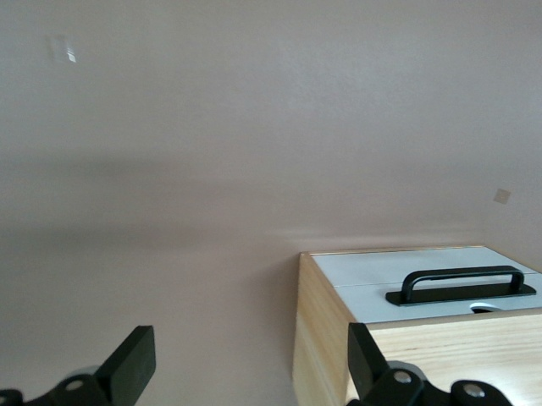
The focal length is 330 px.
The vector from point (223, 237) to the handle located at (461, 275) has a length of 315 mm.
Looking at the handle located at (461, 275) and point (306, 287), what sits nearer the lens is the handle located at (461, 275).
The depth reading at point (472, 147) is 526 mm.
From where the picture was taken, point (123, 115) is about 418 mm away.
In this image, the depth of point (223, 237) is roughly 487 mm.
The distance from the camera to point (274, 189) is 482 mm.
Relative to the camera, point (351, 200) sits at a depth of 510 mm.
